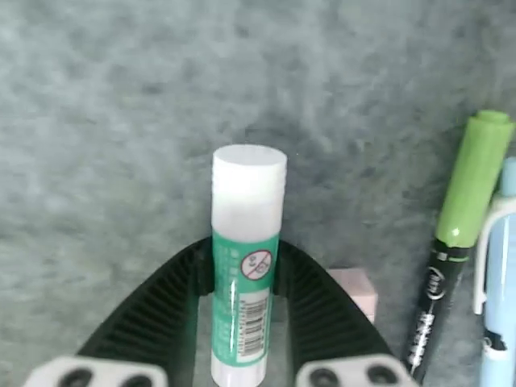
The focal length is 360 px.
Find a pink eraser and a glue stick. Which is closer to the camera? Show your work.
Pink eraser: pixel (353, 280), depth ~ 13.0 cm
Glue stick: pixel (250, 172), depth ~ 9.6 cm
Compare the depths: 9.6 < 13.0
Answer: glue stick
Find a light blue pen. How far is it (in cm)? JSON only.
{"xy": [497, 239], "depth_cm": 12.4}
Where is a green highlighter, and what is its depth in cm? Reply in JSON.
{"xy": [488, 135], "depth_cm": 10.6}
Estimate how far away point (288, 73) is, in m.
0.11
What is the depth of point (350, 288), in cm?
12.7
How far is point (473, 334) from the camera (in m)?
0.14
